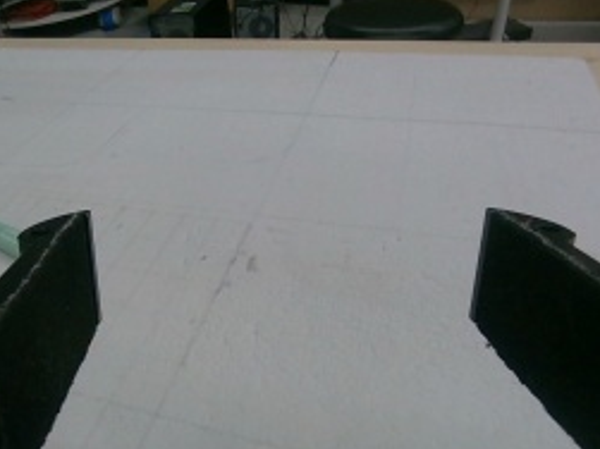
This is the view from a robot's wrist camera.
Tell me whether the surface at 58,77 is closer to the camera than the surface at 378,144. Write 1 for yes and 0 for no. 0
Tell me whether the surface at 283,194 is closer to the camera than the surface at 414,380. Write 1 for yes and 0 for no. 0
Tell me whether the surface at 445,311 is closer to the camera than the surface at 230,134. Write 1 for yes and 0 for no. 1
